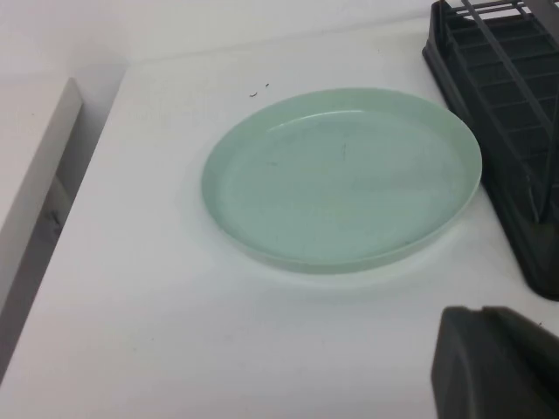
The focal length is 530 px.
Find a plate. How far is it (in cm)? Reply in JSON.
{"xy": [334, 181], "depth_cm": 41.7}
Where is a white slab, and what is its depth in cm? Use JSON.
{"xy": [155, 322], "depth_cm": 33.7}
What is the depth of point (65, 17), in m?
0.552
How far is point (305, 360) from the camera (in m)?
0.303
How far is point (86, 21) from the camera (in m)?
0.556
